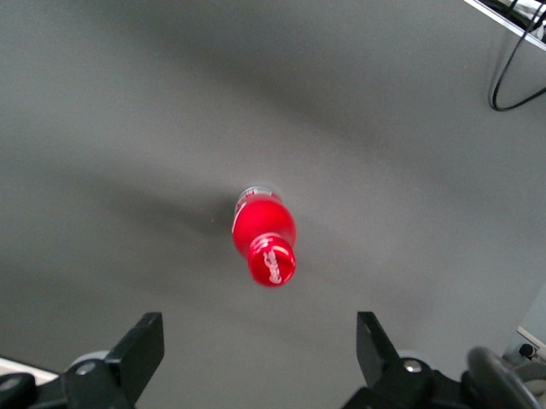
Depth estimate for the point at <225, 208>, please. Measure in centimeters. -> 36 cm.
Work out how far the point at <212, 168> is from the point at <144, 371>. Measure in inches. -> 10 in.
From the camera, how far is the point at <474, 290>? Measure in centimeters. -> 42 cm.
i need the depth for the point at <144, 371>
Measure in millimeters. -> 121 mm.
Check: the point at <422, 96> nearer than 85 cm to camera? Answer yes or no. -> Yes.
